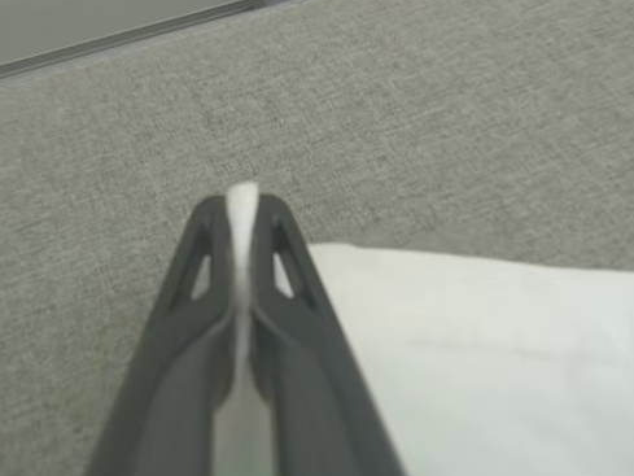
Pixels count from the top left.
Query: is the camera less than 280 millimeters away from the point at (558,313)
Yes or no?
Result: yes
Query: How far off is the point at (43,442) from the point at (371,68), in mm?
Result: 120 millimeters
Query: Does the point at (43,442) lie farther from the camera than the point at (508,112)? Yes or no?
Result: no
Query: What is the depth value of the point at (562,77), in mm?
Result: 175 millimeters
